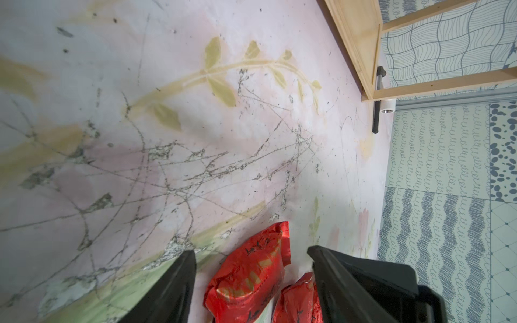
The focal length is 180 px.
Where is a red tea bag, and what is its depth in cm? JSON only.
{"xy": [245, 284], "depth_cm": 13.2}
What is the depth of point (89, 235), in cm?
9.2
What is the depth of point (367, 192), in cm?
49.2
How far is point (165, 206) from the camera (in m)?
0.118
